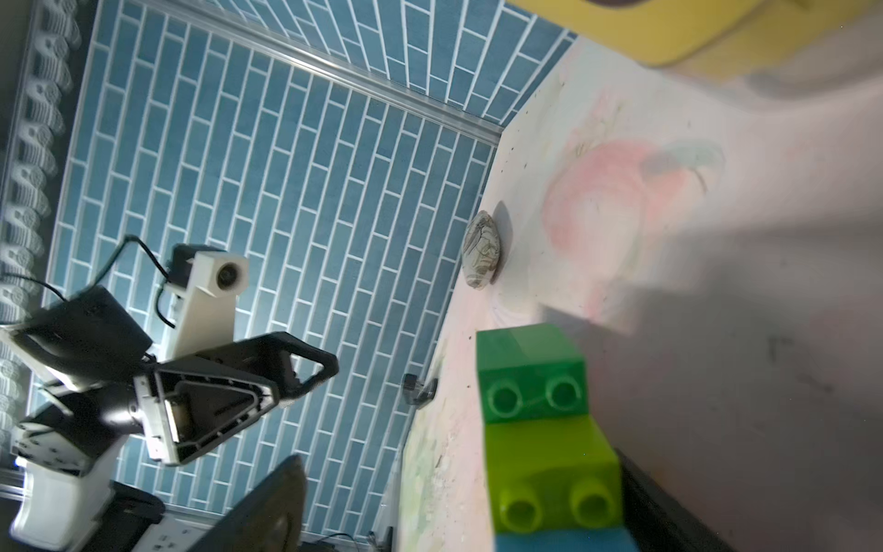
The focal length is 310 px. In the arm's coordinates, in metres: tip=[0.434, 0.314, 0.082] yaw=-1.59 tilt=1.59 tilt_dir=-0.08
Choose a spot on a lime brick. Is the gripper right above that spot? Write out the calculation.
Lime brick: at (581, 480)
Going straight down, the gripper lands at: (652, 518)
Offset right in the picture: about 0.031 m, after correcting for the viewing angle (in raw pixels, the point is left of the landing spot)
Offset up in the picture: about -0.023 m, after correcting for the viewing angle (in raw pixels, the point is above the landing spot)
Picture right, in the arm's axes = (cos(yaw), sin(yaw)) = (cos(-1.59), sin(-1.59)) = (-0.019, -1.000)
Picture up, in the arm's axes = (-sin(yaw), cos(yaw)) = (1.000, -0.019)
Move = offset right * picture right + offset up * picture up = 0.031 * (-0.019, -1.000) + (-0.023) * (1.000, -0.019) = (-0.024, -0.031) m
Target = tip + move = (0.434, 0.314) + (-0.024, -0.031) = (0.410, 0.283) m
Distance to move = sqrt((-0.024)^2 + (-0.031)^2) = 0.039 m
Lined up (within 0.02 m)? 0.039 >= 0.02, so no
